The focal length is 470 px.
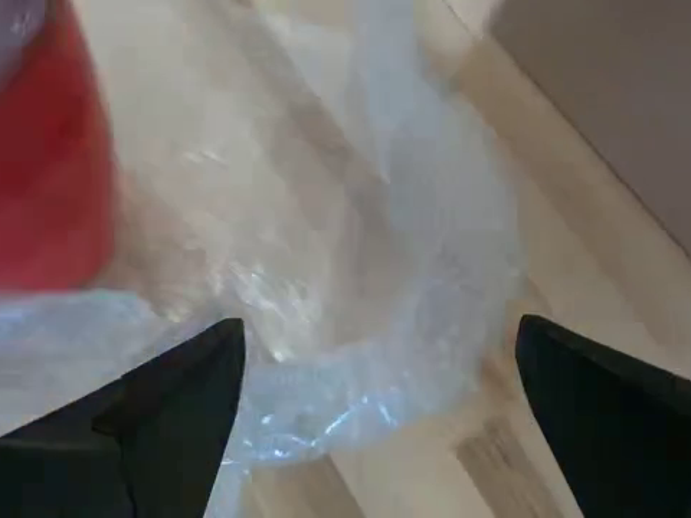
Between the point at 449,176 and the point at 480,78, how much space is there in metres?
0.080

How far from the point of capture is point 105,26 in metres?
0.230

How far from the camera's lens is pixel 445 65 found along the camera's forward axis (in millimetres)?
273

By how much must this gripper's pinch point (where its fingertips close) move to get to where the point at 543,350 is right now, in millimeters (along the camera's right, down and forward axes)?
(30, 0, -16)

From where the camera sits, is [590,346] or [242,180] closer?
[590,346]

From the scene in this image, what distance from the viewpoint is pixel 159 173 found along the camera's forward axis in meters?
0.202

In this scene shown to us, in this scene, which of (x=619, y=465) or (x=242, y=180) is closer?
(x=619, y=465)

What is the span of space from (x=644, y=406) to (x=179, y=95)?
22.2 cm

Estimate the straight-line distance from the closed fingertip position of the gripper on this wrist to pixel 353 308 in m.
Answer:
0.086

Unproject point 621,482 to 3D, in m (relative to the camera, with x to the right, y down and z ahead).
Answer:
(0.043, 0.035, 0.072)

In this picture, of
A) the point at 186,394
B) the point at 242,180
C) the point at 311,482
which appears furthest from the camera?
the point at 242,180

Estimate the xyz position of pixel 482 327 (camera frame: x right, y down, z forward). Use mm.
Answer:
(61, 30, 205)

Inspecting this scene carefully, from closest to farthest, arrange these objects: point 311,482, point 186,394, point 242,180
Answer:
point 186,394, point 311,482, point 242,180

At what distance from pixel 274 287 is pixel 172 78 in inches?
4.71

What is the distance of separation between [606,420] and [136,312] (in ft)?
0.516

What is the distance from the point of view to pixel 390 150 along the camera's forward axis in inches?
9.28

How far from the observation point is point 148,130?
0.210 metres

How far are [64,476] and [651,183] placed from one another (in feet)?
1.029

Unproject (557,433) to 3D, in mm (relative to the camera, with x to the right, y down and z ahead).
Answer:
(41, 34, 89)

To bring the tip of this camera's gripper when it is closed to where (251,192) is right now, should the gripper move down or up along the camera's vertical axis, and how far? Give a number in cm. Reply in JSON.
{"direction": "up", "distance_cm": 4.9}

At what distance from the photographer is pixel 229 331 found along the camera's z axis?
9.1cm

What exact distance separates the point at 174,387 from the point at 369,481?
122 millimetres

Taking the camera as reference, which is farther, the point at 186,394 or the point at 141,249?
the point at 141,249

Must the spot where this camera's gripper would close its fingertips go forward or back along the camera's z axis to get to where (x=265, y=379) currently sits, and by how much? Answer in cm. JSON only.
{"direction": "forward", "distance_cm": 6.6}

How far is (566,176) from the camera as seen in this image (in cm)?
25.6

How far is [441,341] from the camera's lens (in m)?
0.197

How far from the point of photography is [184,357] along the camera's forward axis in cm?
7.8
